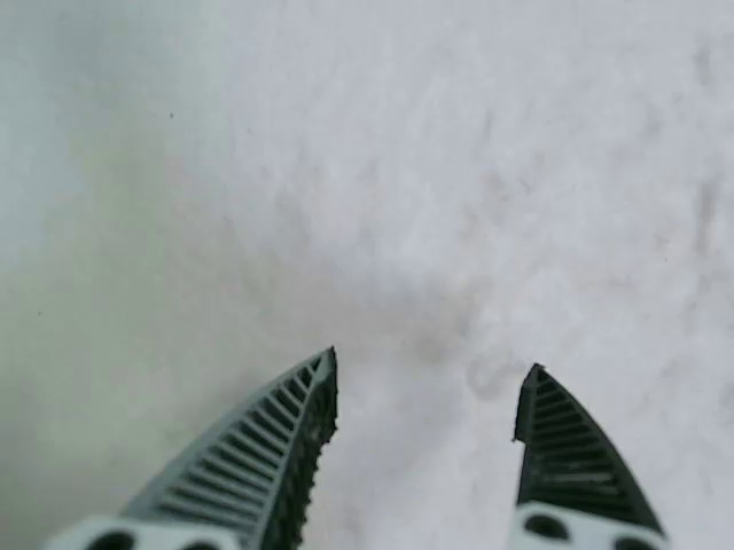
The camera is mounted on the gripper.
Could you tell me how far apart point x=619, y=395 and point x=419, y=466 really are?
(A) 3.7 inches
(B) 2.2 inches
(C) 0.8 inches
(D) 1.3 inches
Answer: B
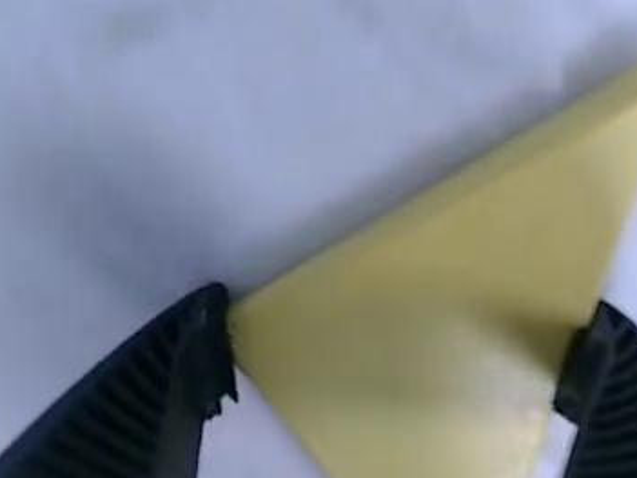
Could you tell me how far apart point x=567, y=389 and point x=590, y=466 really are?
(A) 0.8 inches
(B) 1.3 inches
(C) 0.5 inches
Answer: B
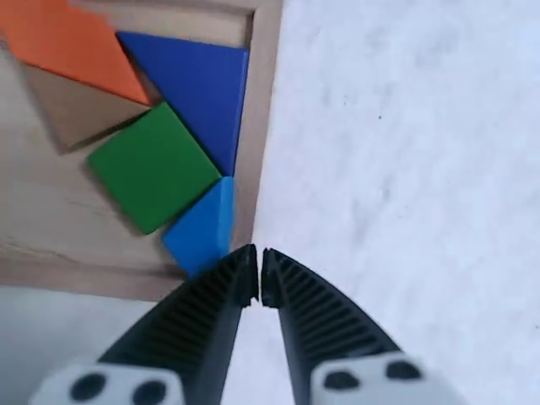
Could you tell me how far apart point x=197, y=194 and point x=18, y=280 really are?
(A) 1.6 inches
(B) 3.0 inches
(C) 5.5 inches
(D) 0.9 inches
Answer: B
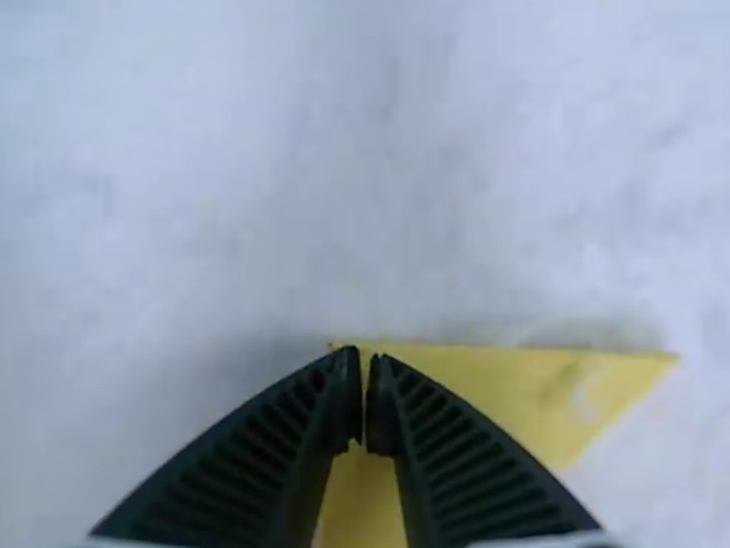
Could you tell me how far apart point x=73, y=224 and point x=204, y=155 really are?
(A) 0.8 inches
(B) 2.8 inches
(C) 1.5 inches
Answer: C
